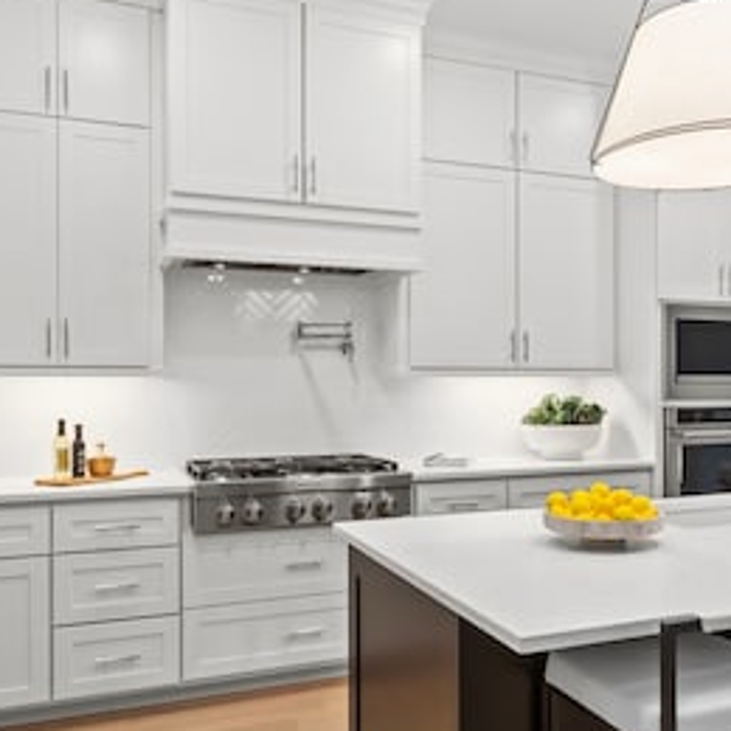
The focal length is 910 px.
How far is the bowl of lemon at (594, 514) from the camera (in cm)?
212.0
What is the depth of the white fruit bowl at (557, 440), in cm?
438.9
